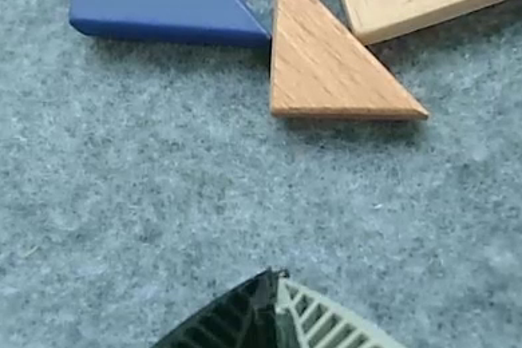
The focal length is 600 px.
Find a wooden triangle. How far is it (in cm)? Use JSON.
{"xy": [323, 66], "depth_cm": 13.0}
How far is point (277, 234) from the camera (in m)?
0.137
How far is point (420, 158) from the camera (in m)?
0.134
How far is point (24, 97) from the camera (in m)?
0.148
